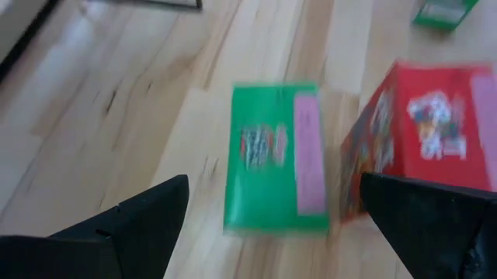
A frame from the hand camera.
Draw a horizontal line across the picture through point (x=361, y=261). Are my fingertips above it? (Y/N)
Y.

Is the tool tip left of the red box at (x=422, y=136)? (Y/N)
Y

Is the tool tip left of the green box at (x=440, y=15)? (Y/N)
Y

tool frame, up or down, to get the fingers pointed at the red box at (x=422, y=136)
In the gripper's own frame, the vertical direction toward the red box at (x=422, y=136) is up.

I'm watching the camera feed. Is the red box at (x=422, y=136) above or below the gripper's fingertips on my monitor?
The red box at (x=422, y=136) appears above the gripper's fingertips in the image.

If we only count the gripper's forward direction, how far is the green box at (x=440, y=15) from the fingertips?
Along the tool axis, the green box at (x=440, y=15) sits beyond the tool tip by 19.6 cm.

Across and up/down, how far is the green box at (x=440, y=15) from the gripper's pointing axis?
To center the green box at (x=440, y=15) on the tool axis, the gripper moves 18.8 cm right and 9.3 cm up.

